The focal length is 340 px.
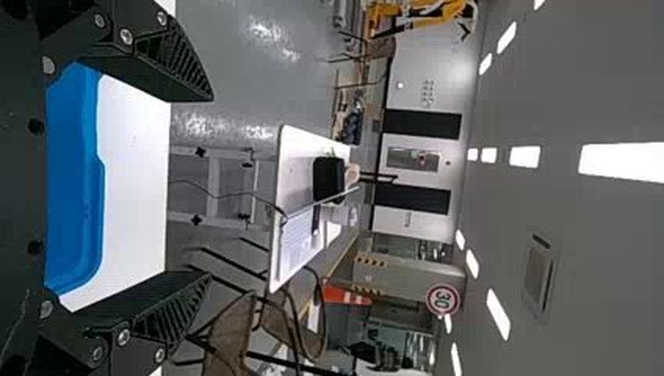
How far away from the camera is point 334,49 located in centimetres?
425.0

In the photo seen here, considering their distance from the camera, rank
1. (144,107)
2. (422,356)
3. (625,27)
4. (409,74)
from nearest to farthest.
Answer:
(144,107) < (625,27) < (409,74) < (422,356)

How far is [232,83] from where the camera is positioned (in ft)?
7.31

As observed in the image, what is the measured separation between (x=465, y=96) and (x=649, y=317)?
6169mm

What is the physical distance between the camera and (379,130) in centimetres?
792.1

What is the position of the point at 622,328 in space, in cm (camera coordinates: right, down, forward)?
(205.6, 100.9, 238.7)

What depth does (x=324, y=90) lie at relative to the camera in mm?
4060

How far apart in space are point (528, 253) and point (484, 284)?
1843 mm

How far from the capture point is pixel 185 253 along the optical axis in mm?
1854

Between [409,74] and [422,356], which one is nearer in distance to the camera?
[409,74]

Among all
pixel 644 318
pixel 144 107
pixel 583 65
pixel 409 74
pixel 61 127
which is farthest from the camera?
pixel 409 74

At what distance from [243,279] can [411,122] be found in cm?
622.1

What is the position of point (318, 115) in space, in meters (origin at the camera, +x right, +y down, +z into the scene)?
(-0.163, -0.828, 3.947)

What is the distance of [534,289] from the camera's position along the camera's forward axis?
386.7 centimetres

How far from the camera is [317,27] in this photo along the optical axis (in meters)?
3.58

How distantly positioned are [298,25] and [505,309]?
449.8cm

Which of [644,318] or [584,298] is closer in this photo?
[644,318]

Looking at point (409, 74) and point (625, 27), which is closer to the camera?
point (625, 27)

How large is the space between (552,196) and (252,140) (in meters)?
3.29

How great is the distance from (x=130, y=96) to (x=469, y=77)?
8.12 m

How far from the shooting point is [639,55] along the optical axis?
2563mm

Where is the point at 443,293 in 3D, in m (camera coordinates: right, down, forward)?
(1.594, 1.542, 4.846)

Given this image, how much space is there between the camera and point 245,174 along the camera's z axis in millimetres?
2378
